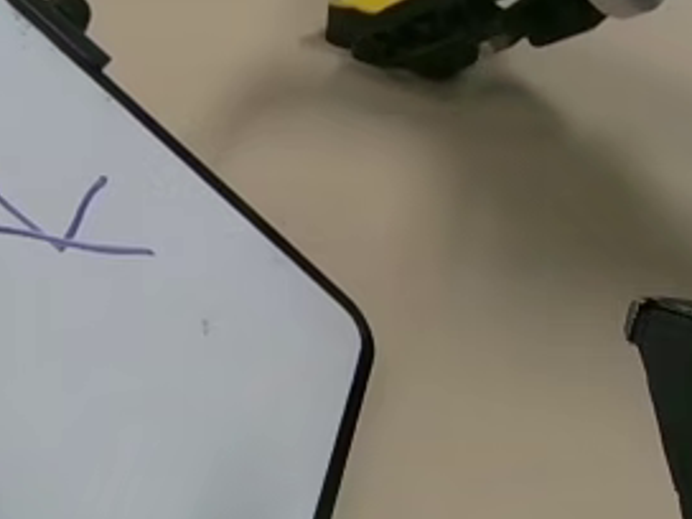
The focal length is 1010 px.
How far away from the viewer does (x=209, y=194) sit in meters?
0.298

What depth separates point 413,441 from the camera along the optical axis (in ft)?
0.946

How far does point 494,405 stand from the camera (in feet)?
0.999

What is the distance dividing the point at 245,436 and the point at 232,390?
0.013 m

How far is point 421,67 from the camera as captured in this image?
1.567 feet

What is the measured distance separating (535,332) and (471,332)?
0.070 feet

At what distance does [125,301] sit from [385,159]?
0.199m

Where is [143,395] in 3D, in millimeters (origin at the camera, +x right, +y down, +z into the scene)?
(-46, 31, 223)

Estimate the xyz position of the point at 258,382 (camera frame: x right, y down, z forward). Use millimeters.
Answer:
(-23, 32, 258)

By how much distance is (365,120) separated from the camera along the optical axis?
1.455ft

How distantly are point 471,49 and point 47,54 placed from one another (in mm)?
241

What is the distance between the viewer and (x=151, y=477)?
210 millimetres

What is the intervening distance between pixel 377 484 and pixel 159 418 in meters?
0.075

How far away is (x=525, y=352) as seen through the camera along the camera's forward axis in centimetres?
32.7

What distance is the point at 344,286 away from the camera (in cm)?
34.0

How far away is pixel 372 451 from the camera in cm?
28.3

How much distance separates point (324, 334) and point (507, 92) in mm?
220

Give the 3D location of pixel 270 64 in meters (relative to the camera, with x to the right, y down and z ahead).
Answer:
(-0.037, -0.093, 0.480)
